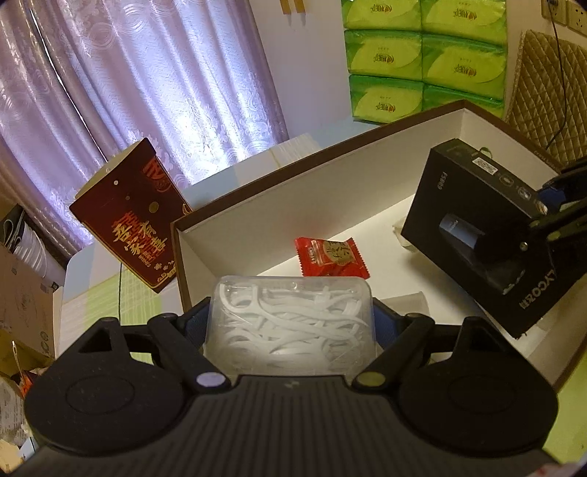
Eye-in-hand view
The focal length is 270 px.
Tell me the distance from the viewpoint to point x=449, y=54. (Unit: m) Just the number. 0.281
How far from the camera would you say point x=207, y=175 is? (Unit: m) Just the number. 1.336
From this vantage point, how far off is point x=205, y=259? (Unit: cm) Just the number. 25.1
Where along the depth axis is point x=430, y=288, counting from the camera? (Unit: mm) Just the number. 245
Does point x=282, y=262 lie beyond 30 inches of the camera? No.
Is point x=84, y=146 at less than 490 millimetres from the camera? No.
